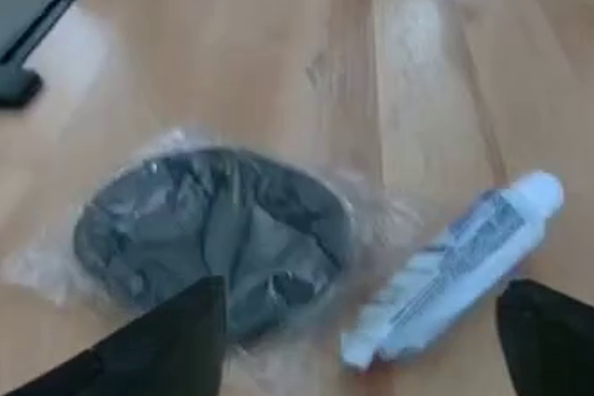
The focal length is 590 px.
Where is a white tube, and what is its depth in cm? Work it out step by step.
Position in the image: (474, 252)
Edge pixels: (428, 245), (477, 300)
Span in pixels = √((477 − 428)² + (300 − 245)²) = 74 px
Real span ≈ 2.1 cm
Depth = focal length × real span / span in pixels = 590 × 2.1 / 74 = 16.7 cm
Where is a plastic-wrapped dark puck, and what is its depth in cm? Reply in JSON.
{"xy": [215, 211], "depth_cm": 19.4}
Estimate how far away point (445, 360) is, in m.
0.16
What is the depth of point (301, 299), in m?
0.17
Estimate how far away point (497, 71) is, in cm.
27.5
